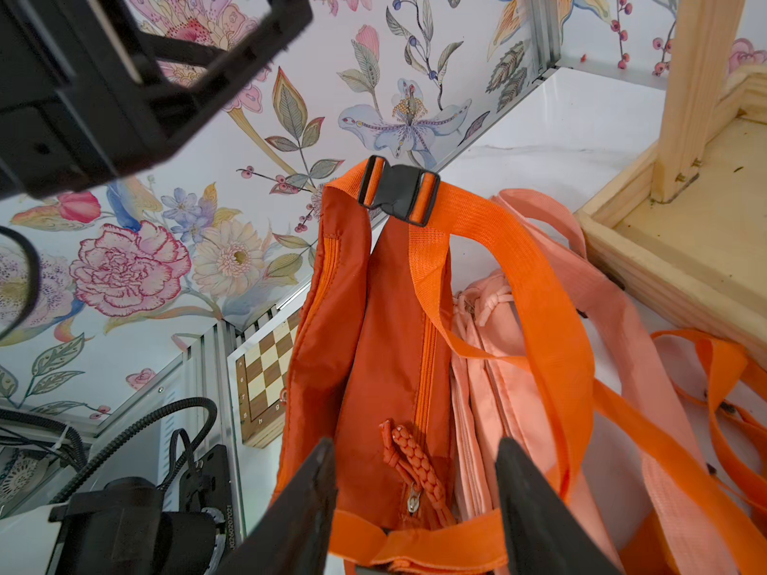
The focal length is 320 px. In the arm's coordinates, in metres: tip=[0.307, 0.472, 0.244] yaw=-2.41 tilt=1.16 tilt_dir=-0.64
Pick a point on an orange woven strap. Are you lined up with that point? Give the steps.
Orange woven strap: pixel (714, 350)
Where the gripper would land if it went straight down: (527, 511)
Gap right in the picture ~ 0.147 m
Gap up in the picture ~ 0.080 m
Picture right, in the arm's axes = (cos(yaw), sin(yaw)) = (cos(-2.41), sin(-2.41)) = (-0.744, -0.668)
Picture up, in the arm's axes = (-sin(yaw), cos(yaw)) = (0.668, -0.744)
Move = gap right * picture right + gap up * picture up = 0.147 * (-0.744, -0.668) + 0.080 * (0.668, -0.744) = (-0.056, -0.158) m
New position = tip + move = (0.307, 0.472) + (-0.056, -0.158) = (0.251, 0.314) m
Distance to move = sqrt((-0.056)**2 + (-0.158)**2) = 0.168 m
Lined up (within 0.02 m)? 0.168 >= 0.02, so no
